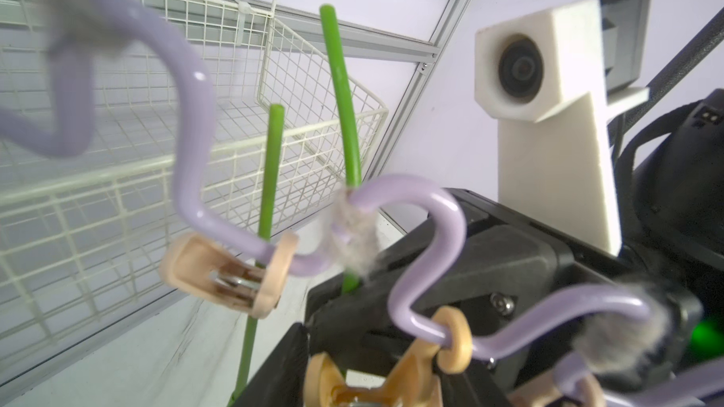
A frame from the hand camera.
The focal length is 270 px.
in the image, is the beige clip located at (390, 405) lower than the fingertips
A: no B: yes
B: yes
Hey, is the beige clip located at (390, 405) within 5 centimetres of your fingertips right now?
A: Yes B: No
A: Yes
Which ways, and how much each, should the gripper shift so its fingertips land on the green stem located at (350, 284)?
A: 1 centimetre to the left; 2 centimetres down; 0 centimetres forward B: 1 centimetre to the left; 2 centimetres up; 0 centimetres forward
B: 1 centimetre to the left; 2 centimetres up; 0 centimetres forward
